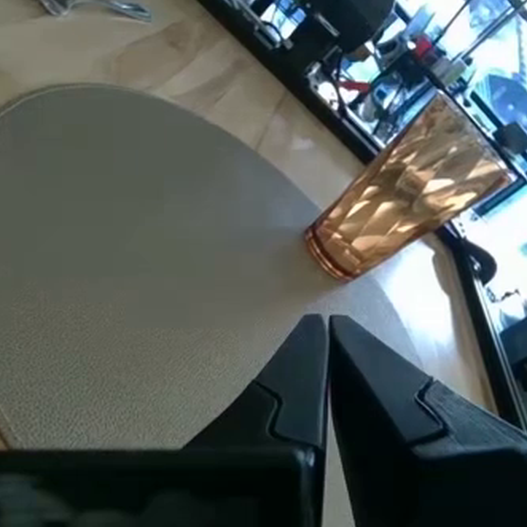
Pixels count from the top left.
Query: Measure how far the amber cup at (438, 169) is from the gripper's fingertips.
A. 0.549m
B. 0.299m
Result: B
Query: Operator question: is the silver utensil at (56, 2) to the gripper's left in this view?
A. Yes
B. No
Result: A
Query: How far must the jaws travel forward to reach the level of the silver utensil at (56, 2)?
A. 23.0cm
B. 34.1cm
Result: B
